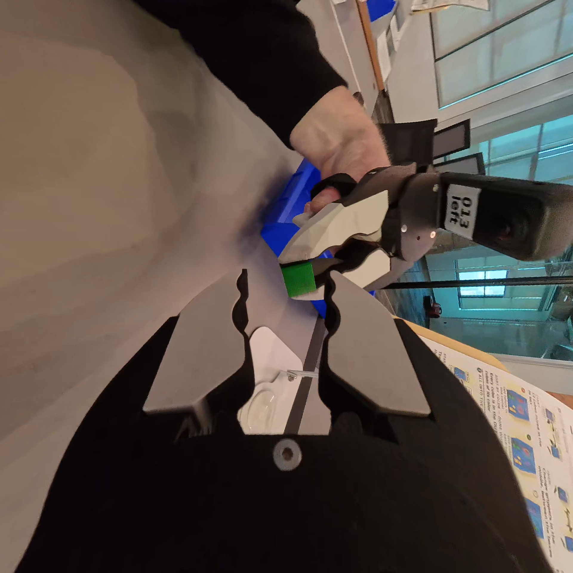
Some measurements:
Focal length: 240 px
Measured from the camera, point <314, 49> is 23.8 centimetres away.
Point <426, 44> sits 357.7 centimetres from the camera.
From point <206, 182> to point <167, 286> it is 15.0 centimetres.
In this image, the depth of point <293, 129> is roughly 25.6 centimetres.
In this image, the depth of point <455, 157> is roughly 473.5 centimetres.
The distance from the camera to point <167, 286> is 27.3 centimetres.
